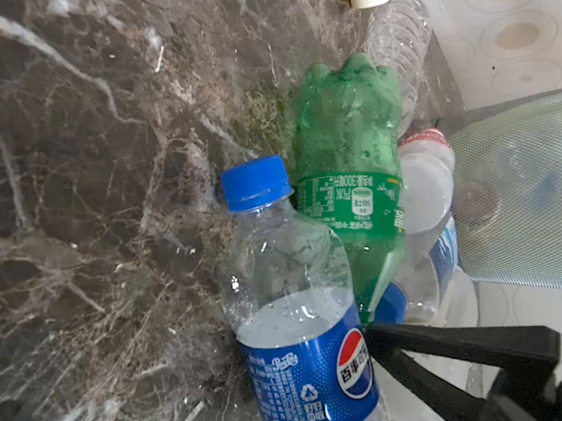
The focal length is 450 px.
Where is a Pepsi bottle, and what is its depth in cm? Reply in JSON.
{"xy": [289, 310], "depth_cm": 18.5}
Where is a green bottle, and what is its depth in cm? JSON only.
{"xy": [352, 101], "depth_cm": 25.2}
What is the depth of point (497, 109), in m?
0.558
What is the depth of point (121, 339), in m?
0.165
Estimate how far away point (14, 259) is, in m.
0.137
